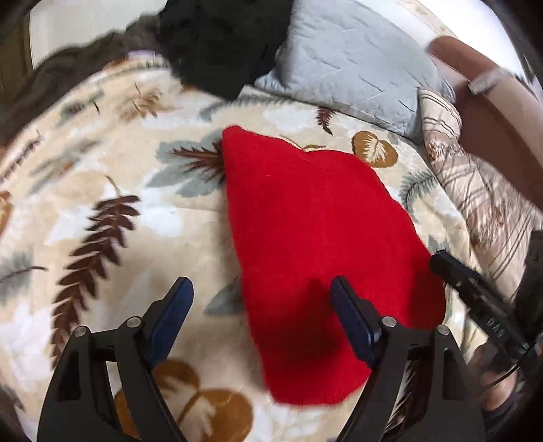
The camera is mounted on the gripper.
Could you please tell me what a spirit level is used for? Checking whether a surface is level
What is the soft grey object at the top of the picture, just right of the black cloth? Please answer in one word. Pillow
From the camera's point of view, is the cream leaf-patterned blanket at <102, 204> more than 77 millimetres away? Yep
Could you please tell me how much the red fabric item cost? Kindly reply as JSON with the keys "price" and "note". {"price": null, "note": "The photo does not show what the item cost, so I can't tell."}
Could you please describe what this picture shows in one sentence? A piece of red fabric lies on a cream bedspread printed with leaves, with black gripper fingers in the foreground and pillows and dark cloth behind.
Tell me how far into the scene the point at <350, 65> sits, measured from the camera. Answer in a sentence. From the viewpoint of this photo, the point at <350, 65> is 340 millimetres away.
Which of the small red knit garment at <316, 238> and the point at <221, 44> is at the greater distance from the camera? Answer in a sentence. Of the pair the small red knit garment at <316, 238> and the point at <221, 44>, the one farther out is the point at <221, 44>.
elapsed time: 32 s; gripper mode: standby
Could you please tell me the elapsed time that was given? 32 seconds
